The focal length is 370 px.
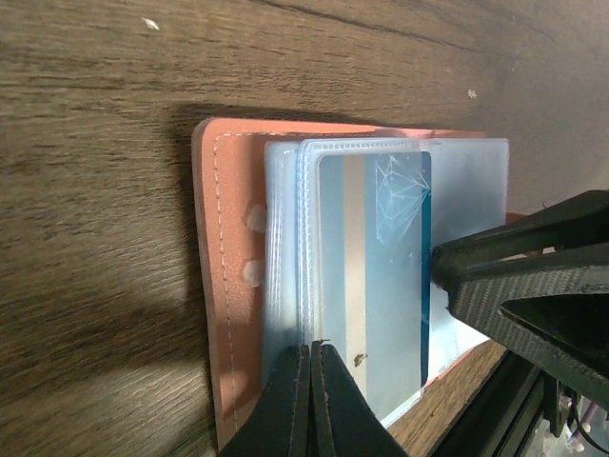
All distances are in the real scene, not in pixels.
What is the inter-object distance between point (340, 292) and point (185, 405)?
4.6cm

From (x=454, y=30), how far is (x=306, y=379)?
15.9cm

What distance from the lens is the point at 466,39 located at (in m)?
0.169

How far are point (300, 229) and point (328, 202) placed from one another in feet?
0.037

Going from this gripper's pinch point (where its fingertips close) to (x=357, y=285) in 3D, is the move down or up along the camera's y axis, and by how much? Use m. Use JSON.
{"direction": "up", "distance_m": 0.020}

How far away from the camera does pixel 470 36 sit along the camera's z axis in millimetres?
172

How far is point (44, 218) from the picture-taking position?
6.2 centimetres

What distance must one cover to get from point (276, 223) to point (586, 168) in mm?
420

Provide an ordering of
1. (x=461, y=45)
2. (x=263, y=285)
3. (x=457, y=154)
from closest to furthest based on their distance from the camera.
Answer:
(x=263, y=285) → (x=457, y=154) → (x=461, y=45)

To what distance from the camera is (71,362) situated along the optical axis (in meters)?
0.066

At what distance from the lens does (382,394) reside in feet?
0.390

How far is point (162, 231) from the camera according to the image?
7.6 cm

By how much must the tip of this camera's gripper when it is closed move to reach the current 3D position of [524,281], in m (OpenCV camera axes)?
(0.066, -0.019, 0.019)

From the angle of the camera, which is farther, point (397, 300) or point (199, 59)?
point (397, 300)

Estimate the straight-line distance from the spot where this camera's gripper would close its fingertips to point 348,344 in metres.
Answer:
0.015

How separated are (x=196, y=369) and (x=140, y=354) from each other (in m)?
0.014

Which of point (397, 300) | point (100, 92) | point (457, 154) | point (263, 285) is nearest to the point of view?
point (100, 92)

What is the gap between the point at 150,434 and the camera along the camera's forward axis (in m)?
0.077

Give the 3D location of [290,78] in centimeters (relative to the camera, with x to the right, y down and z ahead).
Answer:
(-0.5, -4.0, 9.8)

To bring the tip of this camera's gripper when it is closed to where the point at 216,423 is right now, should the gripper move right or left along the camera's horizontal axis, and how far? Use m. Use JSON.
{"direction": "left", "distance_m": 0.022}

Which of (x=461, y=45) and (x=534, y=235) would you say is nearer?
(x=534, y=235)

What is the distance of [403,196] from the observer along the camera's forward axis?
119 mm

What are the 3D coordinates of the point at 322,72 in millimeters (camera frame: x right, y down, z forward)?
(4, -45, 106)

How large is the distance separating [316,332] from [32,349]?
0.195 feet

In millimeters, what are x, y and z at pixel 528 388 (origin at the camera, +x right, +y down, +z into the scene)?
(164, 117, 274)

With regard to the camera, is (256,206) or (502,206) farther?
(502,206)

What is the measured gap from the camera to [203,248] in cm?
8.0
